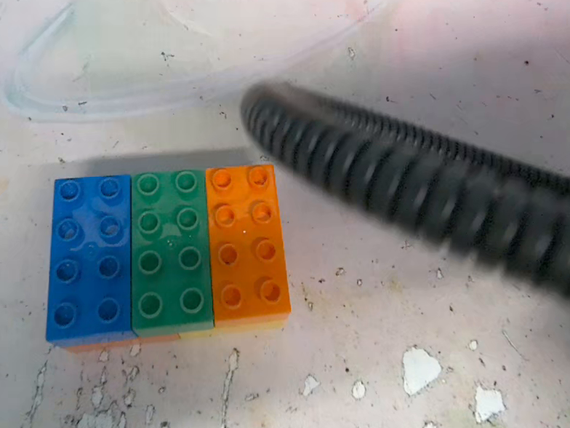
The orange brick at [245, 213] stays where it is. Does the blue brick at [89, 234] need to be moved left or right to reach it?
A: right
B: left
A
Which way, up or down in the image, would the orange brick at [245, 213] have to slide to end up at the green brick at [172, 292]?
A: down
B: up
A
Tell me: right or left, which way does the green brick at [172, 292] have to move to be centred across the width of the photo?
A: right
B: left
A
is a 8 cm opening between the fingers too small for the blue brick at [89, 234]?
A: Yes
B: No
B
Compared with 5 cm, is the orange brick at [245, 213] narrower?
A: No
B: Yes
B
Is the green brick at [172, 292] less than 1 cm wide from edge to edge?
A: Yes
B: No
B
